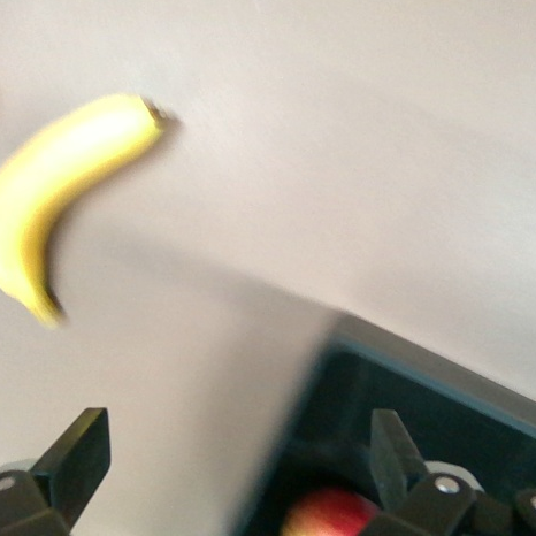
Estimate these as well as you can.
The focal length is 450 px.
Please report the up or down distance, in the wrist camera image, between the gripper's pointing line and the apple at (329, 512). In inches, please. Answer in a sentence.
The gripper-frame vertical offset from the gripper line to the apple at (329, 512) comes out to 4.6 inches down.

Would the apple at (329, 512) remain out ahead of the end effector after it moves 12 inches forward?
nope

How much should the hand move in the plane normal to the approach direction to point right at the banana at (89, 144)? In inches, please. Answer in a sentence.
Aiming the tool tip at the banana at (89, 144) without moving forward requires 4.4 inches to the left and 5.2 inches up.

Which direction and how far sideways to align the fingertips with the apple at (329, 512)? In inches, please. Answer in a sentence.
Measured sideways from the fingers, the position of the apple at (329, 512) is 2.0 inches to the right.

Measured only along the gripper's pointing direction, how far away from the fingertips is the banana at (89, 144)? In inches, please. Answer in a sentence.
Measured along the approach axis, the fingertips are short of the banana at (89, 144) by 5.8 inches.

